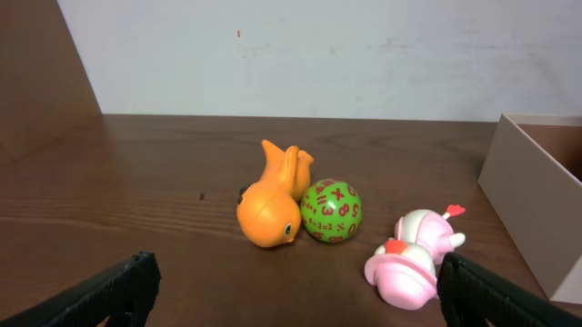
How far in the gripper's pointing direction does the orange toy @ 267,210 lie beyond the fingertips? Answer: approx. 17.3 centimeters
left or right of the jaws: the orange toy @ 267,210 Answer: left
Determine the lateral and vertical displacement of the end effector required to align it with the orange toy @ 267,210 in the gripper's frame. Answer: left by 2.5 centimeters / down by 9.9 centimeters
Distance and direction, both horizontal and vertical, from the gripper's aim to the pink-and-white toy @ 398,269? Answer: right by 8.8 centimeters / down by 11.4 centimeters
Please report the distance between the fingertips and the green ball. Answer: approx. 20.4 centimeters
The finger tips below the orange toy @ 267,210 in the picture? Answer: yes
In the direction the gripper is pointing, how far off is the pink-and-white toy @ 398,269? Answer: approx. 11.0 centimeters
